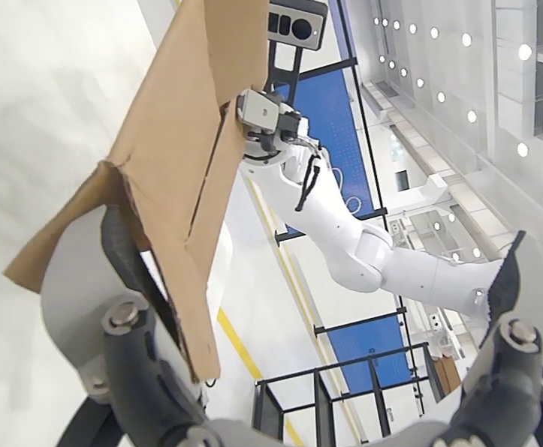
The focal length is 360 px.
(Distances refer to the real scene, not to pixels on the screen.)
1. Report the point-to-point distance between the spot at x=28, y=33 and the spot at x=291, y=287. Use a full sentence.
The real-world distance between the spot at x=28, y=33 and the spot at x=291, y=287 is approximately 11.9 feet.
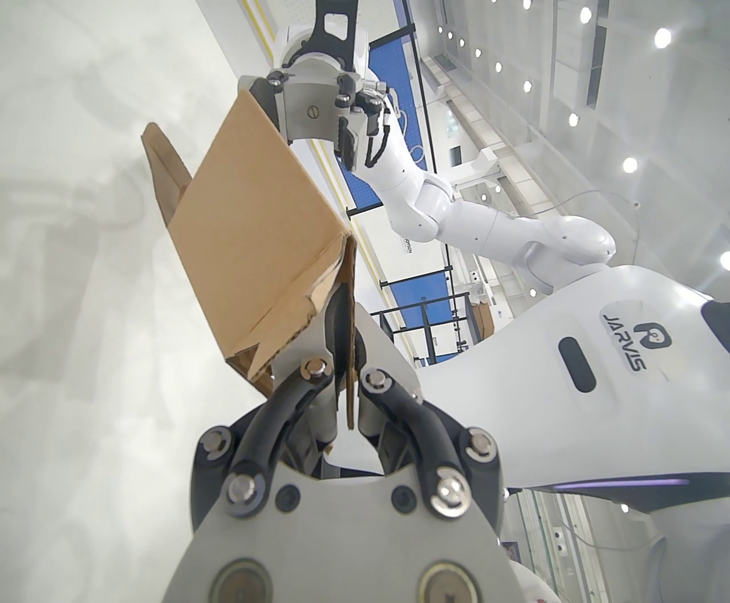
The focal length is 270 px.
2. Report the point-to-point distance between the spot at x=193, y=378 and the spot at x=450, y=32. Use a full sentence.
The real-world distance between the spot at x=193, y=378 and the spot at x=450, y=32 is approximately 26.5 feet.
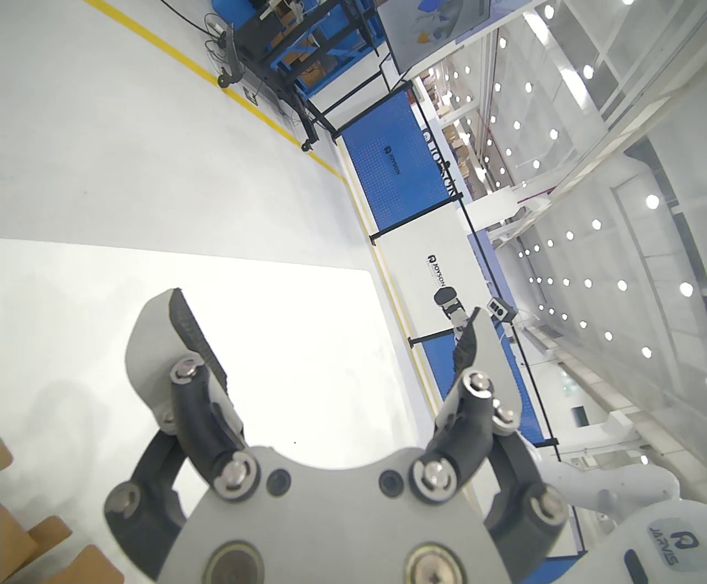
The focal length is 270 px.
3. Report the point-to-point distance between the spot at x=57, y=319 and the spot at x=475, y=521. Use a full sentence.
The real-world distance between the spot at x=57, y=319 and the spot at x=475, y=521 is approximately 0.9 feet.
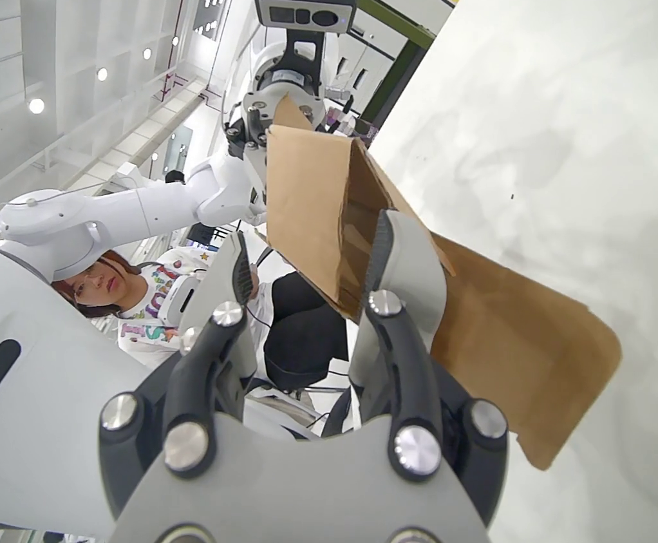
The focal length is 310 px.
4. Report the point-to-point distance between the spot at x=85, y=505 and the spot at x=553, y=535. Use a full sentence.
The real-world distance between the spot at x=85, y=505 and the spot at x=553, y=535 is approximately 1.5 feet.
